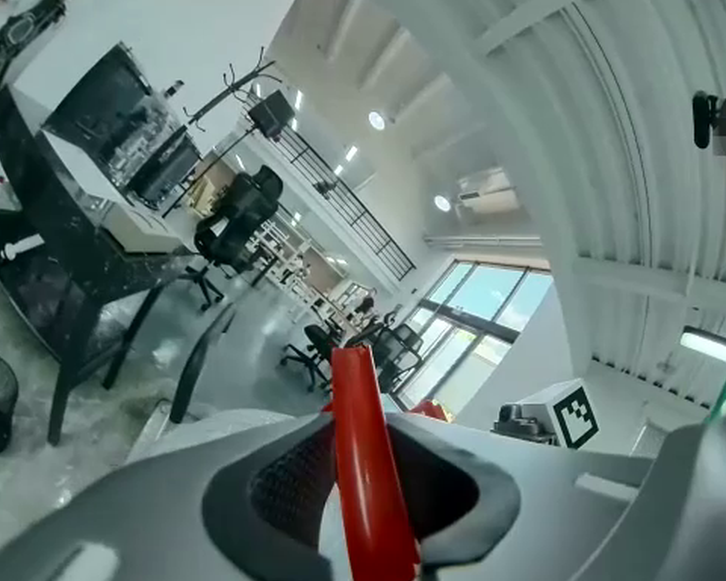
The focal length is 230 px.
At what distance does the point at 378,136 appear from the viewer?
6009mm

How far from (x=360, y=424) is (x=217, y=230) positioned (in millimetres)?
1925

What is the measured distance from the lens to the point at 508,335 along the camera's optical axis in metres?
4.070

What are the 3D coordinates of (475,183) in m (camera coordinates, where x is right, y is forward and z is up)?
(2.692, 4.942, 2.563)

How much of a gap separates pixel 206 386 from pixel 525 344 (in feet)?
14.405

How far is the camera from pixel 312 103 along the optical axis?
546.8 centimetres

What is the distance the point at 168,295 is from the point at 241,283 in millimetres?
2009

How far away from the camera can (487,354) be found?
416.5 centimetres

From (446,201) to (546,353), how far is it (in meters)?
4.532

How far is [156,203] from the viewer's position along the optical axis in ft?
7.267

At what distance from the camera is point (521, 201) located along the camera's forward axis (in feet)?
14.397

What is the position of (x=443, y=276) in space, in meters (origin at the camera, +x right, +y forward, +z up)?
(2.522, 6.946, 0.461)

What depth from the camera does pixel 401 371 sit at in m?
2.294

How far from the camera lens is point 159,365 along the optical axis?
831 mm

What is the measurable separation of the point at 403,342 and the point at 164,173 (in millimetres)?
3292

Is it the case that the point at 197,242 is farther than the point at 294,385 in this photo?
No

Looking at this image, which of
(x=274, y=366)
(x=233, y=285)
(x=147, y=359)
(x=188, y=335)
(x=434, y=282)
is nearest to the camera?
(x=147, y=359)

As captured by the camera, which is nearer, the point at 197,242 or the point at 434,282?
the point at 197,242

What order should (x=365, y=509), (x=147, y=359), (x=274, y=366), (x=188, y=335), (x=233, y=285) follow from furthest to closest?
(x=233, y=285), (x=274, y=366), (x=188, y=335), (x=147, y=359), (x=365, y=509)

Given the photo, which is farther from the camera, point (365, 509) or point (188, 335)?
point (188, 335)

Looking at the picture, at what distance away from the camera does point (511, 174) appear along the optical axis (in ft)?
4.681

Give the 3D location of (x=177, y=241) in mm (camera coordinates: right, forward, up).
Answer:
(-576, 590, 160)

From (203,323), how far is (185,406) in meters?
1.401
